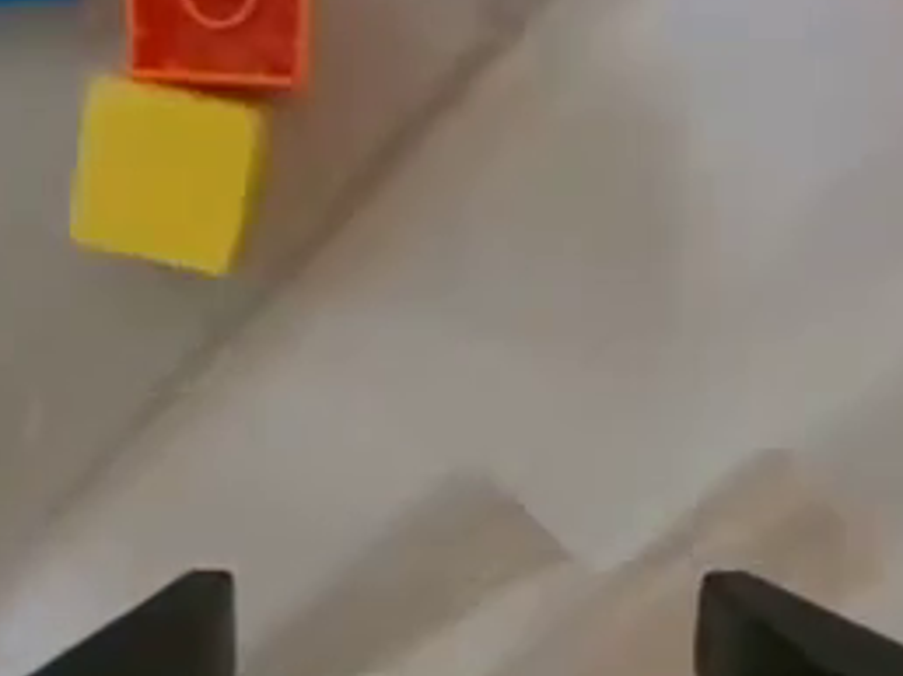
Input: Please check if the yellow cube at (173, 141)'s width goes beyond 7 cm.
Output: No
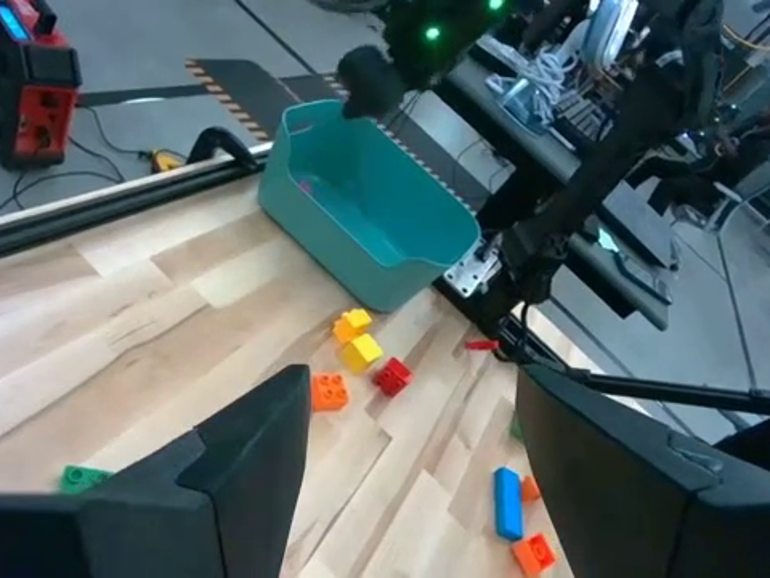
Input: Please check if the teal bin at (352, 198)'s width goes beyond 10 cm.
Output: Yes
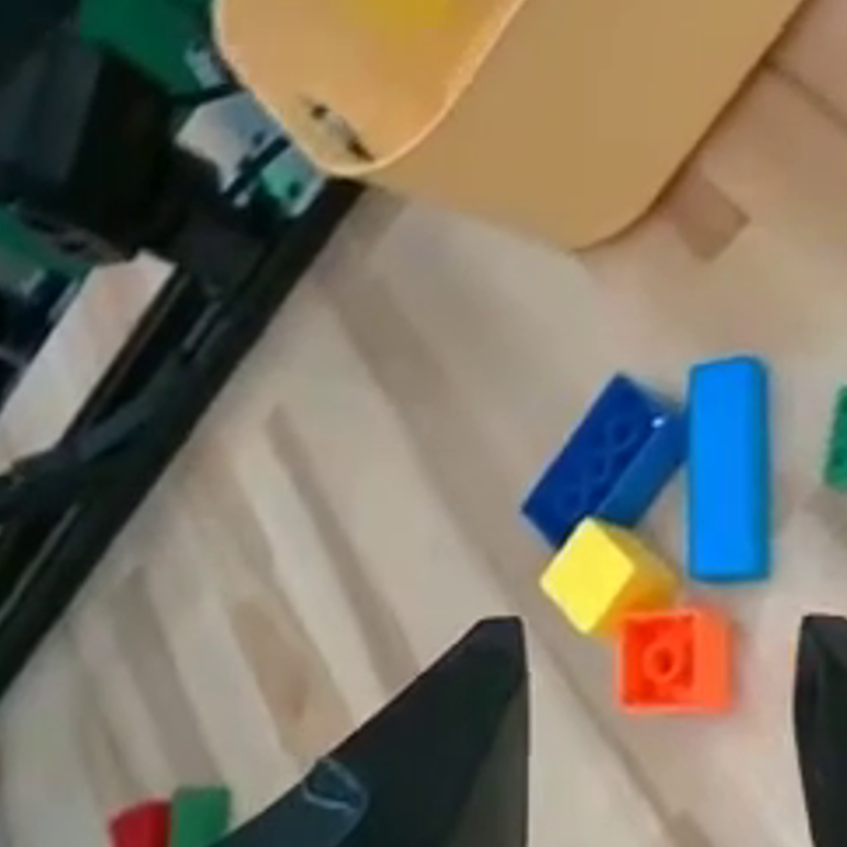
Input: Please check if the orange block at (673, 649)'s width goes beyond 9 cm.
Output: No
